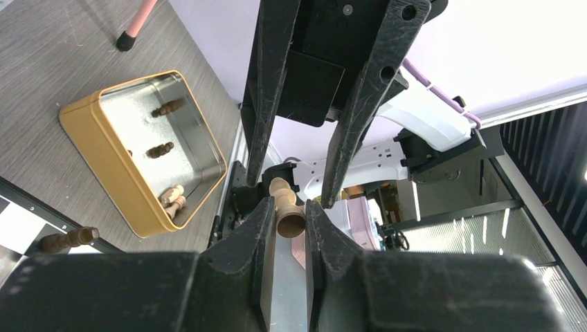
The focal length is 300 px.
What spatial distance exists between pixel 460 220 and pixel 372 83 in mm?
4462

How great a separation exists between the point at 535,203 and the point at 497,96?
3537mm

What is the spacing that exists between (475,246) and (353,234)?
3793 mm

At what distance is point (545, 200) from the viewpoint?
10.945ft

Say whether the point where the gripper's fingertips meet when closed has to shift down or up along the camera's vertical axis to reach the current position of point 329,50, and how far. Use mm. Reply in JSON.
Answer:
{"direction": "up", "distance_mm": 88}

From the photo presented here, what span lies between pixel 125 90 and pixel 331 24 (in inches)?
14.03

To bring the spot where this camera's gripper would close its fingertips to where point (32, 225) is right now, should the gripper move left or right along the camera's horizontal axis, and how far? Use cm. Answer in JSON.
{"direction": "left", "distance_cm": 22.3}

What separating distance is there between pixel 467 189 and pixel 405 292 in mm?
4745

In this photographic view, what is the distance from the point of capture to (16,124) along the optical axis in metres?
0.281

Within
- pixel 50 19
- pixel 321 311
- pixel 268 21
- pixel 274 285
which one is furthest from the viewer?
pixel 274 285

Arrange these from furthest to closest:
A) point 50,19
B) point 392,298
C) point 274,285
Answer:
point 274,285
point 50,19
point 392,298

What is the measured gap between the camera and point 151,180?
1.377 ft

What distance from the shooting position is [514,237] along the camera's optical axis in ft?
11.535

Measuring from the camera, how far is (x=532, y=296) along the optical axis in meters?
0.031

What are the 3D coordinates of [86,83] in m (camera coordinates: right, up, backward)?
(-0.255, 0.102, -0.364)

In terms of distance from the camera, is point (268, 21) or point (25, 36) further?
point (25, 36)

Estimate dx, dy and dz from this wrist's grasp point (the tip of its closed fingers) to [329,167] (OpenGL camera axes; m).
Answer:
(0.023, 0.018, -0.015)

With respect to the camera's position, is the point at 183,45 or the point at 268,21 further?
the point at 183,45

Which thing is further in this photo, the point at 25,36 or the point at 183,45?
the point at 183,45

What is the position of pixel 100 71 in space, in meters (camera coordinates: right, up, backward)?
(-0.253, 0.125, -0.390)

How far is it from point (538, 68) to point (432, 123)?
51.9 cm

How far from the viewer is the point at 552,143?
9.967 ft

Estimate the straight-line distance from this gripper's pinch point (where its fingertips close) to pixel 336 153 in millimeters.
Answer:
39

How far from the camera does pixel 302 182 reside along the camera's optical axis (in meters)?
0.537

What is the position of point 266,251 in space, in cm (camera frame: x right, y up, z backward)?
(-0.8, -2.4, -8.6)

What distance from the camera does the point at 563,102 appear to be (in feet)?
2.362

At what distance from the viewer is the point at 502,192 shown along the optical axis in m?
3.888
